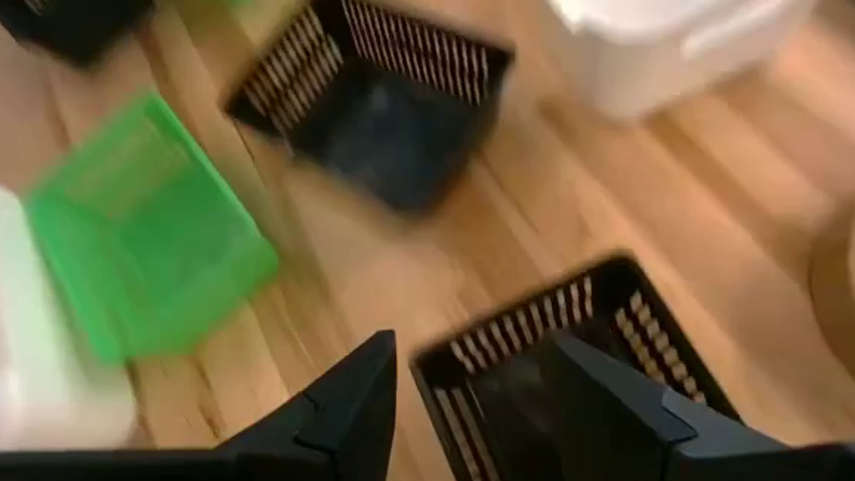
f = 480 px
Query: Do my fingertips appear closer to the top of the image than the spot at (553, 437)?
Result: Yes.
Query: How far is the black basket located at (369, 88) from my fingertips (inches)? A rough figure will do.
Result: My estimate: 11 in.
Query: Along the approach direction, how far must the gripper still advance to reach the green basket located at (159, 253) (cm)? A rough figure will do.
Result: About 23 cm, forward only.
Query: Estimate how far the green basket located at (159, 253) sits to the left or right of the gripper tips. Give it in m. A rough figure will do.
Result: Close to 0.20 m left.
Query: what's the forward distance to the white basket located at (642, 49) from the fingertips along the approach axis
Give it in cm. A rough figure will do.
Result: It's 15 cm.
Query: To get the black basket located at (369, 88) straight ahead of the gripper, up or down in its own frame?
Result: The gripper should go up.
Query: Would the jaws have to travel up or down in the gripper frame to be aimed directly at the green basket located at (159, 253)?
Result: It's down.
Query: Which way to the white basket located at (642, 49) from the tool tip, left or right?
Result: I'd say right.
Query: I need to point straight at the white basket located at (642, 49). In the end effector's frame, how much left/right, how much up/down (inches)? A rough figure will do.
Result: Go 4 in right and 3 in up.
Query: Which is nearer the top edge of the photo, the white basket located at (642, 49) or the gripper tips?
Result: The white basket located at (642, 49) is closer to the top edge than the gripper tips.
